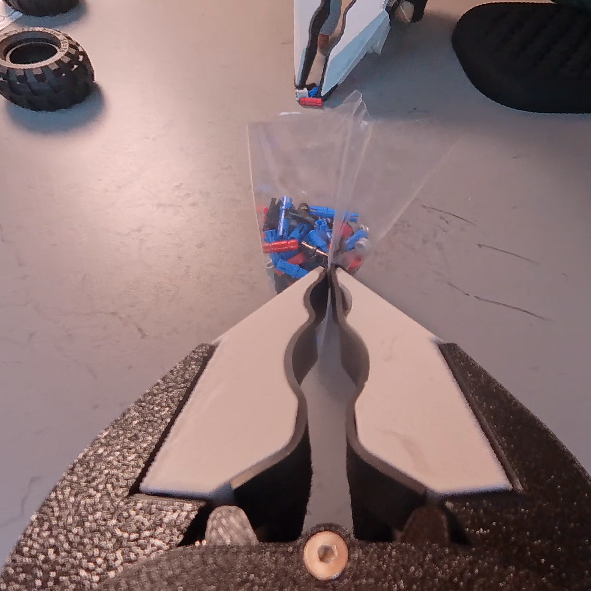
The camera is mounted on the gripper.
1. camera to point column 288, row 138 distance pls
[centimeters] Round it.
The camera is 26 cm from point column 288, row 138.
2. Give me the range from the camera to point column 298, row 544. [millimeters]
Looks like 142 mm.
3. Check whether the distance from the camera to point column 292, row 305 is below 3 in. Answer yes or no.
no
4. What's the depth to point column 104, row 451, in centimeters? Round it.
About 7 cm.
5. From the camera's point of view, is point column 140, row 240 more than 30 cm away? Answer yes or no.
no
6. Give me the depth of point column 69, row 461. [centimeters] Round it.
Looks like 16 cm.
